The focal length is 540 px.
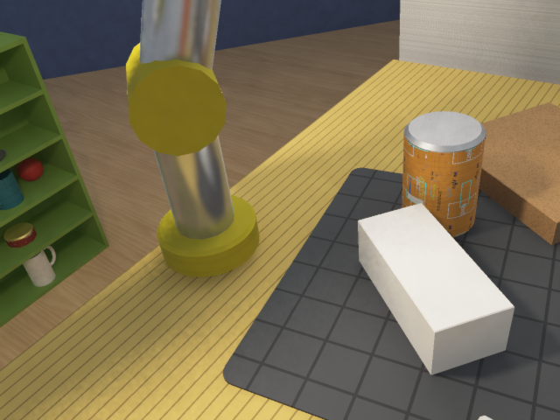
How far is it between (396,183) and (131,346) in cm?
34.5

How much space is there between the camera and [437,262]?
447 millimetres

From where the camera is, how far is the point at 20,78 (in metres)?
1.478

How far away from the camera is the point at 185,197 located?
1.665 feet

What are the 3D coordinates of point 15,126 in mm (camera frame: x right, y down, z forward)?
(-776, -245, 1577)

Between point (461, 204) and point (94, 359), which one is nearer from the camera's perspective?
point (94, 359)

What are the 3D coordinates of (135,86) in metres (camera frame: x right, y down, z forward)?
(-0.114, -0.098, 0.424)

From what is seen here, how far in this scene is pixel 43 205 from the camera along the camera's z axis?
172.5cm

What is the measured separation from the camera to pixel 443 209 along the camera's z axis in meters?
0.517

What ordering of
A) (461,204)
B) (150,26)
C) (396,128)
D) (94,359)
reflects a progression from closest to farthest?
(150,26) → (94,359) → (461,204) → (396,128)

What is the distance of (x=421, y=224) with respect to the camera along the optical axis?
48.7 centimetres

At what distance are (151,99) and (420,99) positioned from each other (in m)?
0.488

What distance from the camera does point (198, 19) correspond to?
418mm

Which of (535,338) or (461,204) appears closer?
(535,338)

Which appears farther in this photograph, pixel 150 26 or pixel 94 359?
pixel 94 359

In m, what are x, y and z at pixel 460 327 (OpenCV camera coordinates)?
(0.133, 0.087, 0.396)

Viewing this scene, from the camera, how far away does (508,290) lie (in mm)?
481

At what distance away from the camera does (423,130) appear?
505mm

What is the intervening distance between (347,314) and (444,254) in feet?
0.327

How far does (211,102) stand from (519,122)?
1.337 feet

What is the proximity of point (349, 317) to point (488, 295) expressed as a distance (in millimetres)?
122

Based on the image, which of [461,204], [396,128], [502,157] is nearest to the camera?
[461,204]

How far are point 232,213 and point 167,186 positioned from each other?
0.074 metres
